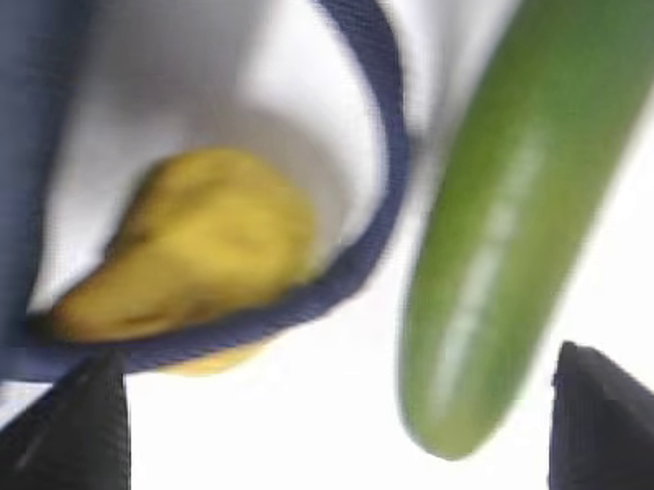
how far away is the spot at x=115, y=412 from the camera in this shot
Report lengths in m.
0.113 metres
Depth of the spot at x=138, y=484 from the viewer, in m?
0.420 metres
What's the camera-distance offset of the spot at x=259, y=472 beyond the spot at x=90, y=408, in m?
0.272 metres
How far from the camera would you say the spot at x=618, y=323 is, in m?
0.274 metres
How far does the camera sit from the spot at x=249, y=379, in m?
0.369 metres
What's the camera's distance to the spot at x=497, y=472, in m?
0.309 metres
